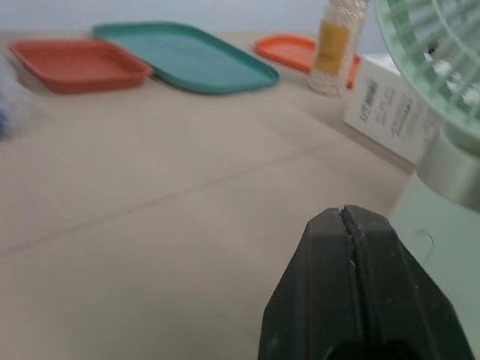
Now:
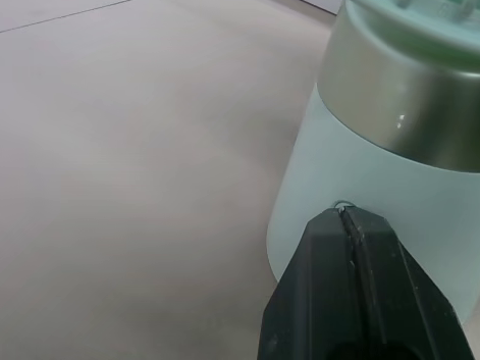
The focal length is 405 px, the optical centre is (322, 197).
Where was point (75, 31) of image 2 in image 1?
[258, 180]
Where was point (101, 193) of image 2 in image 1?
hidden
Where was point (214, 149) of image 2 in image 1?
hidden
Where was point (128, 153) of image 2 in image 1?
hidden
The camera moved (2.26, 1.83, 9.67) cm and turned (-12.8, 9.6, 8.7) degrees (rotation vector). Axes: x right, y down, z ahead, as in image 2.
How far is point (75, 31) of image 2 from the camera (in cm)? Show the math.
Match in image 1: (258, 180)
Lens distortion: small
With the camera's turn undone = (258, 180) rotated by (12.8, -9.6, -8.7) degrees = (173, 101)
Shift in x = 173 - 75 = 98 px
Pixels from centre = 173 - 322 = -149 px
Depth = (focal length · move right - pixels from centre · move ahead) / shift = (405 · 2.26 - (-149) · 9.67) / 98 = (915.3 - (-1440.83)) / 98 = 2356.13 / 98 = 24.0 cm
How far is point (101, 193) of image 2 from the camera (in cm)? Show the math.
Match in image 1: hidden, so can't triangulate
Estimated depth ≈ 14.1 cm
